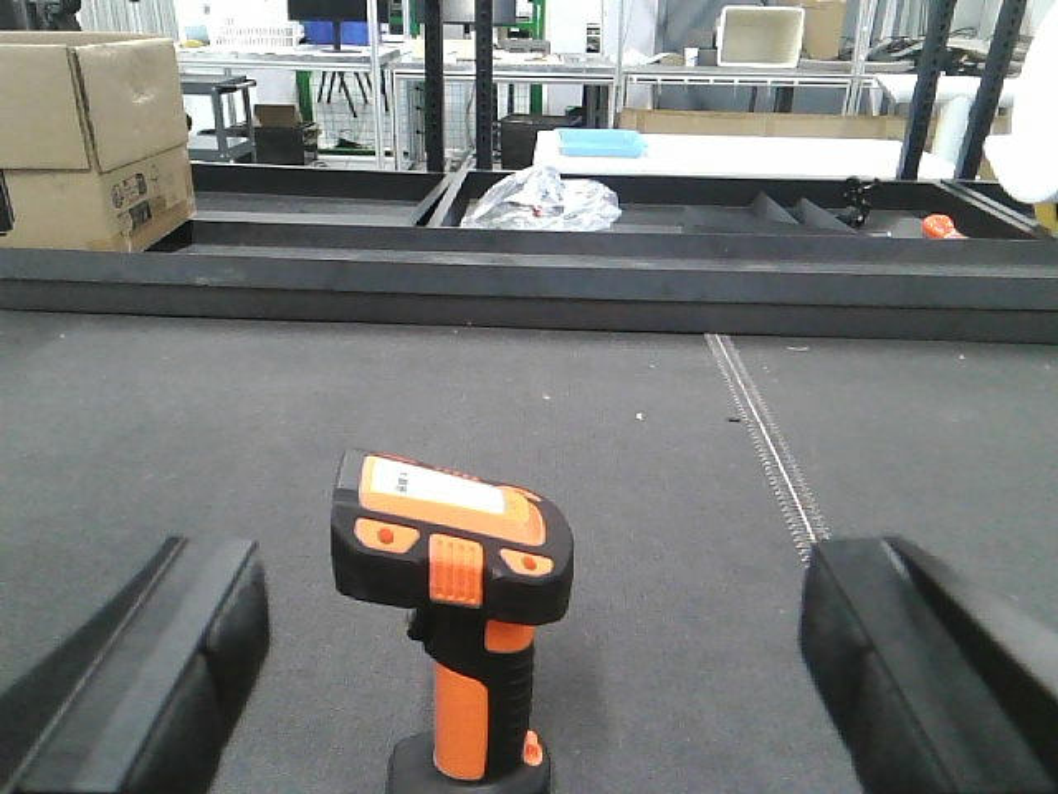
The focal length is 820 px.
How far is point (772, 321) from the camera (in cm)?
93.6
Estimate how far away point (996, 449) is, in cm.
71.9
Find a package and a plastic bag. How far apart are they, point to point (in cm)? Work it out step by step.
Package: at (93, 131), depth ≈ 93.5 cm
Plastic bag: at (531, 199), depth ≈ 164.3 cm
Difference across the image ≈ 50.6 cm
Depth difference = 164.3 - 93.5 = 70.8 cm
Total distance = sqrt(difference across the image^2 + depth difference^2) = sqrt(50.6^2 + 70.8^2) = 87.0 cm
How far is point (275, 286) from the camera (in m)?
0.95
